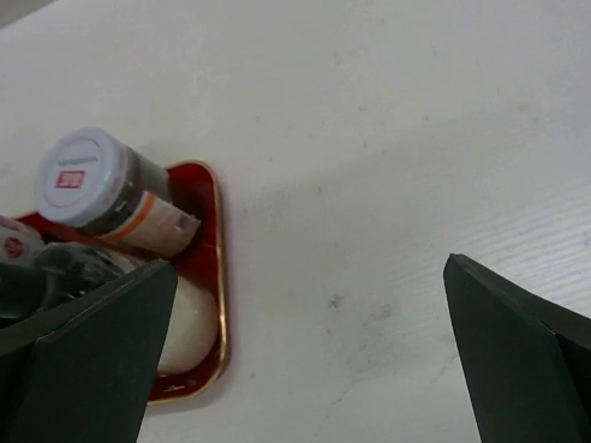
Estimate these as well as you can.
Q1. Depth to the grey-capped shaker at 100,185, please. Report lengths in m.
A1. 0.272 meters.

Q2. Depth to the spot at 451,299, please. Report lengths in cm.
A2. 14.1 centimeters.

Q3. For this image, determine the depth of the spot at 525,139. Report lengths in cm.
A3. 28.4 centimeters.

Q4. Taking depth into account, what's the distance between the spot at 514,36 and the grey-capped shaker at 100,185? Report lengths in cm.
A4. 28.4 centimeters.

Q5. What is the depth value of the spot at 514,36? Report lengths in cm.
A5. 31.0 centimeters.

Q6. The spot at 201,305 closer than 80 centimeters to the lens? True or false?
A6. True.

